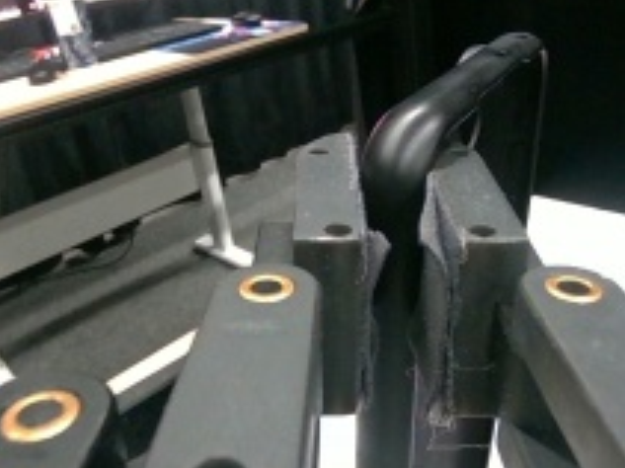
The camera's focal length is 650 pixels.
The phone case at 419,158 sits 0.101 m from the camera.
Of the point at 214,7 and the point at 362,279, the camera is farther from the point at 214,7.
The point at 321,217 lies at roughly 0.088 m from the camera.
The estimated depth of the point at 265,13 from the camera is 2.486 m.
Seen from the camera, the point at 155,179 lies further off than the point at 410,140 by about 1.848 m.
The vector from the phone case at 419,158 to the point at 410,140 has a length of 0.003 m.
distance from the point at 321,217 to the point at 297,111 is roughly 2.714 m
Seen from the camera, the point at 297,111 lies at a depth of 2.751 m.
